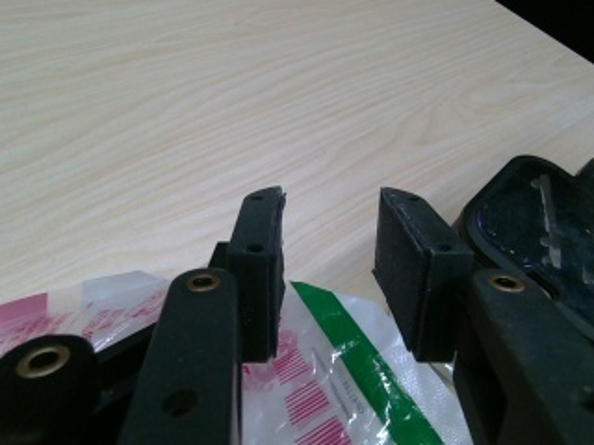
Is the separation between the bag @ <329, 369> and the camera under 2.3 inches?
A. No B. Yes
A.
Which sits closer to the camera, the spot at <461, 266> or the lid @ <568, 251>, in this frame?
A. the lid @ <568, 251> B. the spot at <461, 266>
B.
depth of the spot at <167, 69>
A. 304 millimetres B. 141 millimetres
A.
